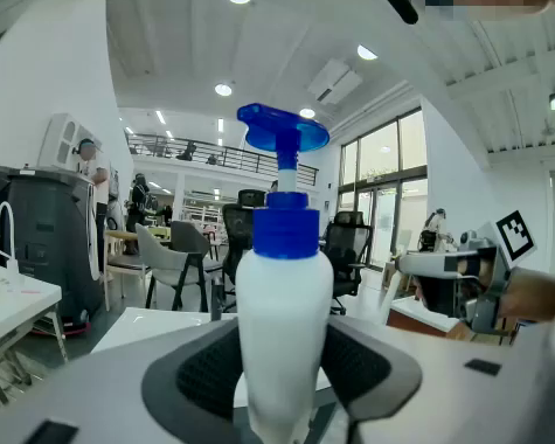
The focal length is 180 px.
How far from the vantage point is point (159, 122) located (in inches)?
212.47

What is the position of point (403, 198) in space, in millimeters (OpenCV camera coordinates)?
(3247, -644, 3965)

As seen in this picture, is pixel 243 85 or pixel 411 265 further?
pixel 243 85

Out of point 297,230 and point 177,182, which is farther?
point 177,182

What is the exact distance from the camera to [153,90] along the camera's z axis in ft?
14.646

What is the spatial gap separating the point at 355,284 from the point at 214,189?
582.7 cm

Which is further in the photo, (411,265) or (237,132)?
(237,132)

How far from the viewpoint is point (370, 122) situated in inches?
187.36

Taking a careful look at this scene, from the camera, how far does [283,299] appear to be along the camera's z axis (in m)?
0.060

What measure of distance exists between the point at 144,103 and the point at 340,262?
762.8cm

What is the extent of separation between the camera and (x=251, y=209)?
1374 millimetres

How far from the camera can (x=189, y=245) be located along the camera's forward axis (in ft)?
4.450

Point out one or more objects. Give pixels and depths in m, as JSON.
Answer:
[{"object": "bottle", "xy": [284, 305], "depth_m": 0.060}]

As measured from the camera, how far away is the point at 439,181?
2806mm

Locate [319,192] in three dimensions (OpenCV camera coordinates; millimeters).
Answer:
(1630, -1166, 6698)

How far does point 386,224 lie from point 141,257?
5105mm

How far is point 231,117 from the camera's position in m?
6.002

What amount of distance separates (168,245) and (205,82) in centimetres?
609.7
